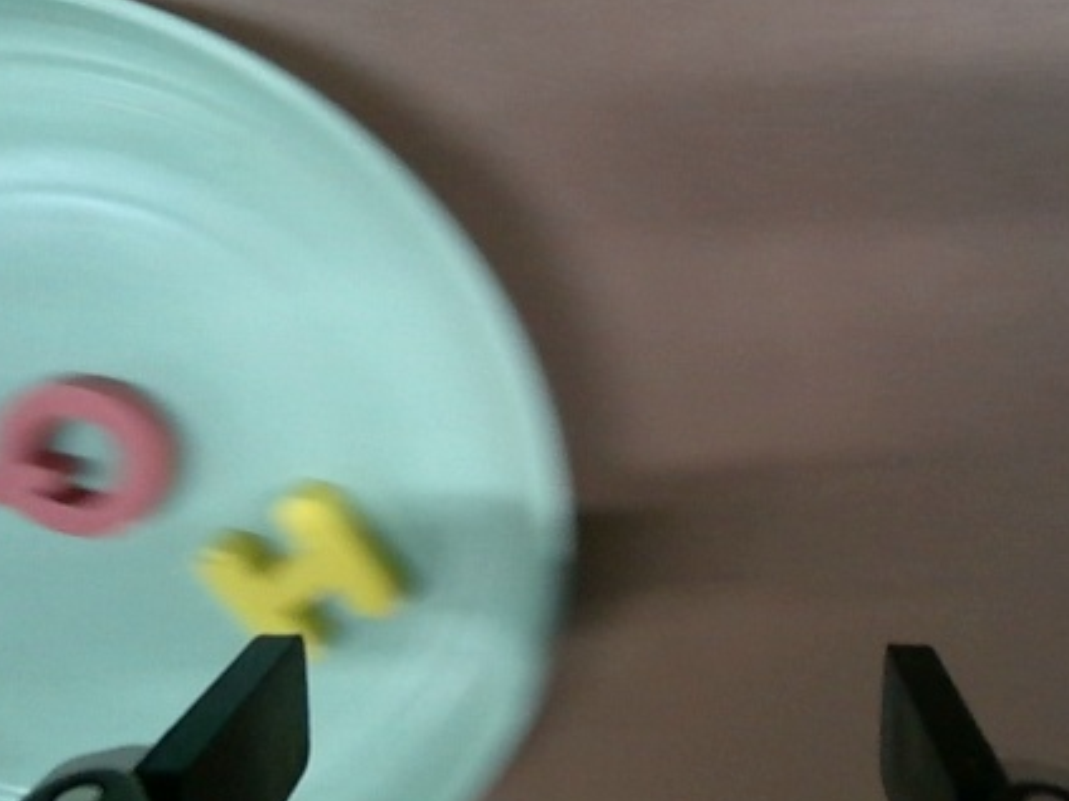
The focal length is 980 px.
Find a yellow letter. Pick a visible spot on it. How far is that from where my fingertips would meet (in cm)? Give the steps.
Where the fingertips would meet: at (597, 692), depth: about 16.4 cm
Yellow letter: at (303, 568), depth: about 19.8 cm
Ahead = object depth - fingertip depth = 19.8 - 16.4 = 3.4 cm
Right of the fingertips: about -6.2 cm
Down from the fingertips: about -1.2 cm
Straight-line distance = sqrt(ahead^2 + right^2 + down^2) = sqrt(3.4^2 + (-6.2)^2 + (-1.2)^2) = 7.2 cm
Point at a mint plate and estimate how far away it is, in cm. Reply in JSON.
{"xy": [147, 212], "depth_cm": 18.5}
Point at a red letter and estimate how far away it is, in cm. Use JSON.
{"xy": [74, 457], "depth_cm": 19.6}
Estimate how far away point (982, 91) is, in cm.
19.3
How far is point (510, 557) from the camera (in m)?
0.193
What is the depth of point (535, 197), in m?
0.192
